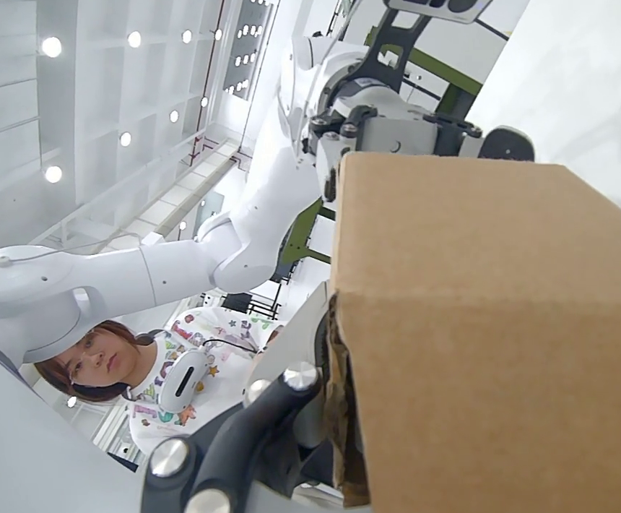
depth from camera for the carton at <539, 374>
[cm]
I'd say 5.2 cm.

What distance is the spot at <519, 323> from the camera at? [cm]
Its depth is about 5.6 cm.

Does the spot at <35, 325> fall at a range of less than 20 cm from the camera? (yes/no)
no

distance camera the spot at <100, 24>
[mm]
Around 4300 mm.

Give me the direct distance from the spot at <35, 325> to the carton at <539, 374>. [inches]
Around 21.1 in.

